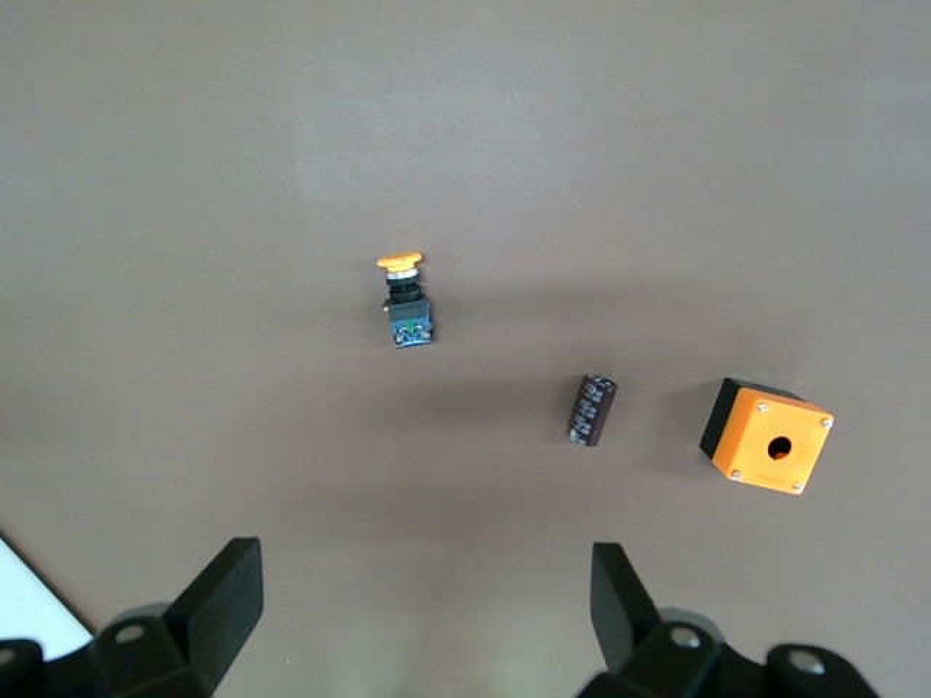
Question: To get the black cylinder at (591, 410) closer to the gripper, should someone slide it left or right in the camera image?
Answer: left

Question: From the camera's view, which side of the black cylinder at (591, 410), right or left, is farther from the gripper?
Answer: right

